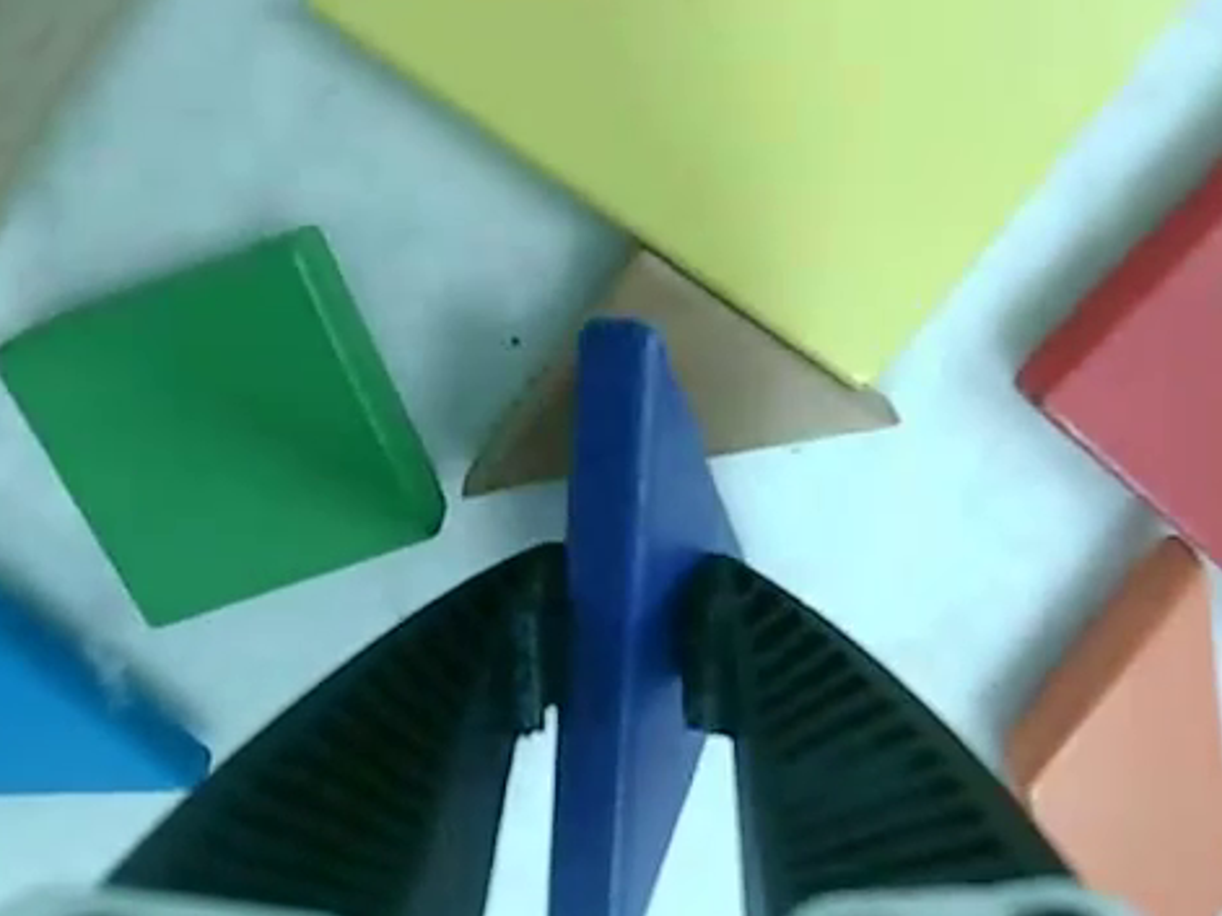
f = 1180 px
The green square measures 3 cm across.
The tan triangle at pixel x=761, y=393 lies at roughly 12 cm from the camera.
